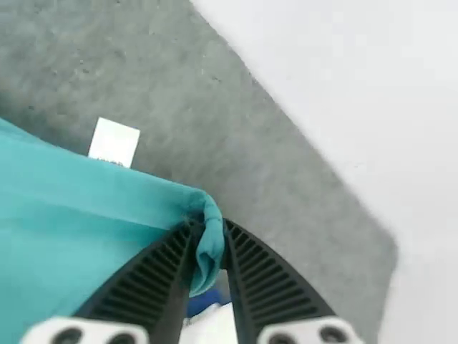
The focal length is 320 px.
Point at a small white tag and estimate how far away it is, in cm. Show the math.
Location: (115, 140)
Endpoints: (93, 136), (135, 149)
Apparent size = sqrt((135 - 93)^2 + (149 - 136)^2) = 44 px
Actual size: about 3.1 cm
Distance = focal length * actual size / apparent size = 320 * 3.1 / 44 = 22.5 cm
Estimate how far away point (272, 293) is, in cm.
9.1
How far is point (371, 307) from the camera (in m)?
0.442
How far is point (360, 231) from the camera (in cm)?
43.8
